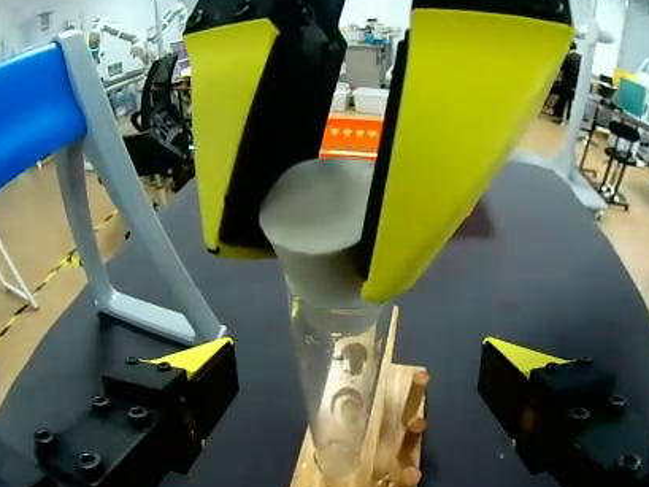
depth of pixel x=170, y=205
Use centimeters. The camera is 48.4 centimeters from pixel x=170, y=205.
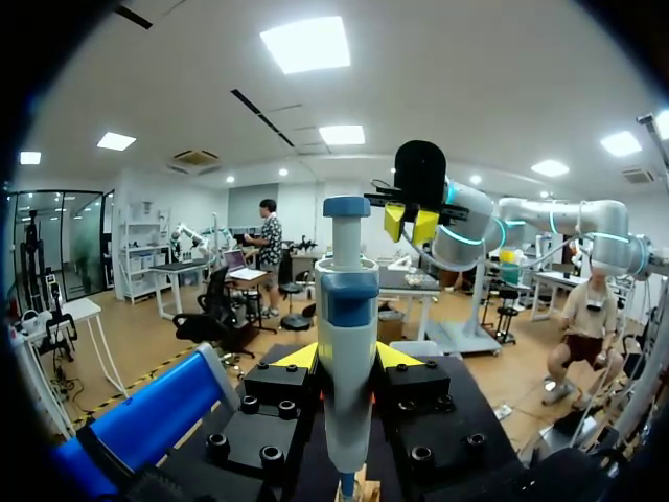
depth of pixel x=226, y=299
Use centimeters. The camera is 165.5 centimeters from pixel x=226, y=299.
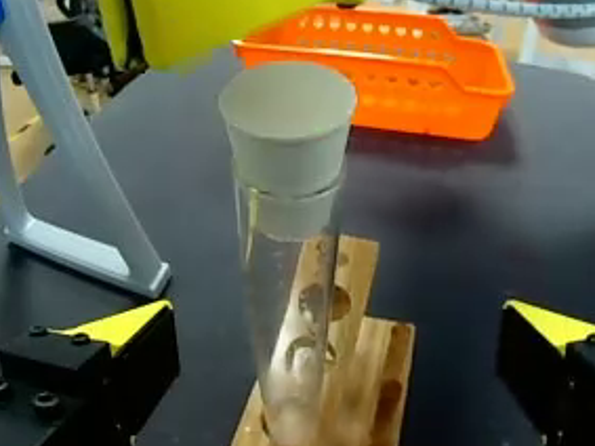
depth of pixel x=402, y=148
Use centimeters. The camera is 43.6 centimeters from pixel x=402, y=148.
